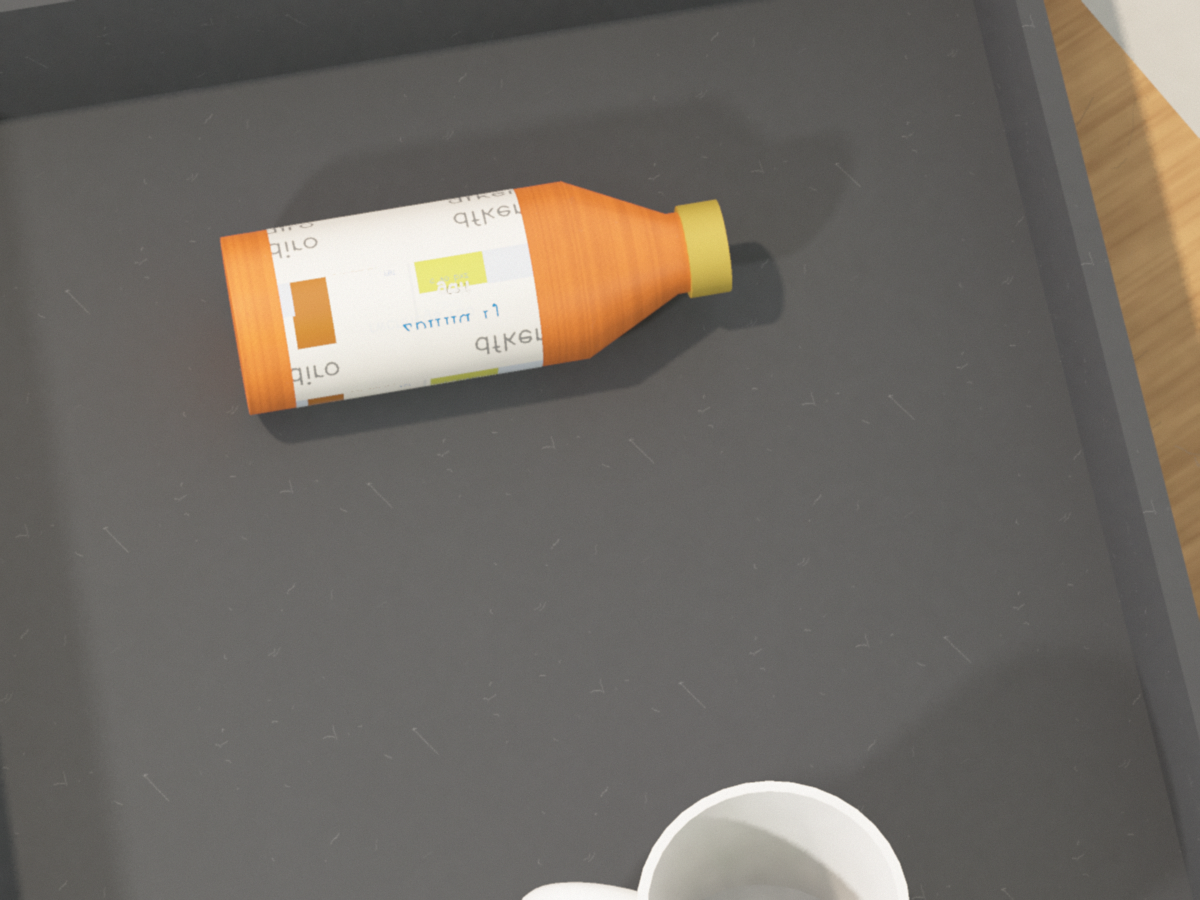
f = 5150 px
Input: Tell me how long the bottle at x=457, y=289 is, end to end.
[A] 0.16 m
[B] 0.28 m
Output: A
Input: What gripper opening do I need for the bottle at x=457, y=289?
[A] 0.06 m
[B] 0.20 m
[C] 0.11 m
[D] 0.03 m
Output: A
